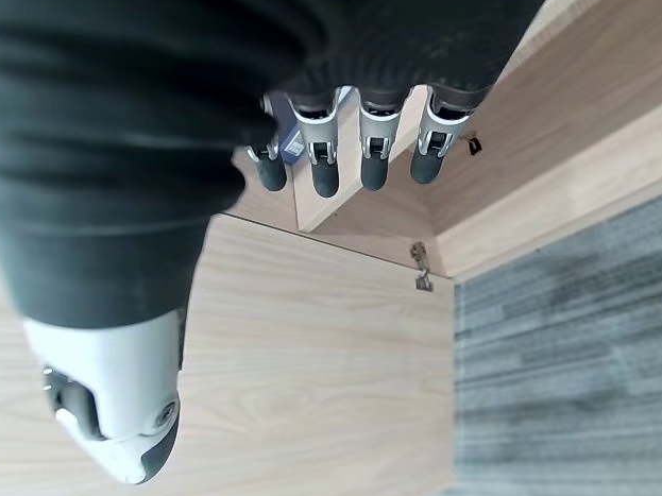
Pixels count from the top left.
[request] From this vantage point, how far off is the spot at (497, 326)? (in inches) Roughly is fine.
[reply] 27
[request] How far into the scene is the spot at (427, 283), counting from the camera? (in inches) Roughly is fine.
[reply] 26
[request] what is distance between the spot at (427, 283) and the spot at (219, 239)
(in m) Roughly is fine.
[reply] 0.42
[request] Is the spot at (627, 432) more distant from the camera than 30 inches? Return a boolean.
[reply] False
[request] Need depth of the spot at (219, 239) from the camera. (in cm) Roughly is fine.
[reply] 40
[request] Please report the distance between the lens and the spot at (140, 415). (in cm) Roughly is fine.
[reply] 7
